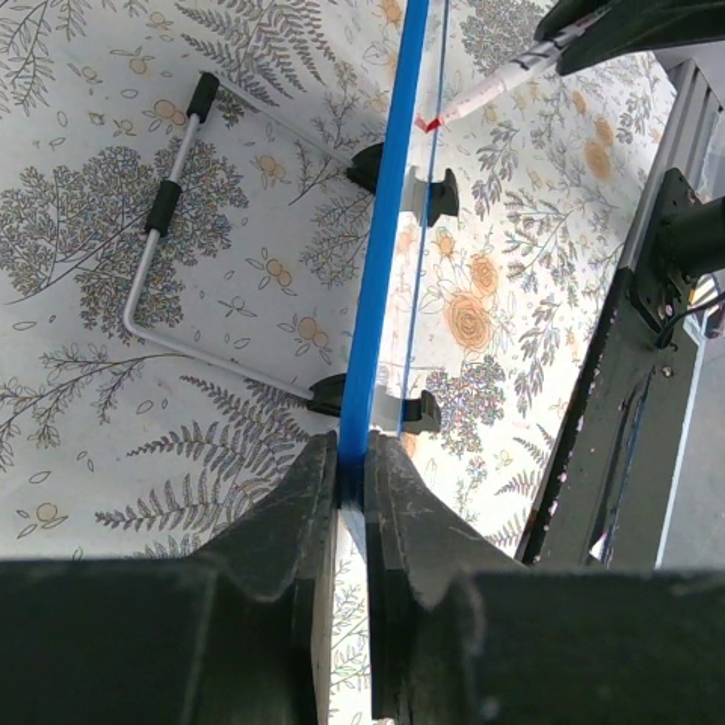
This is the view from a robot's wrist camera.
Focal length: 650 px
The left/right displacement of the marker at (541,56) relative to the tool tip is 3 inches right.
Looking down the gripper's axis, the fingertips are behind the marker at (541,56) by 7 inches.
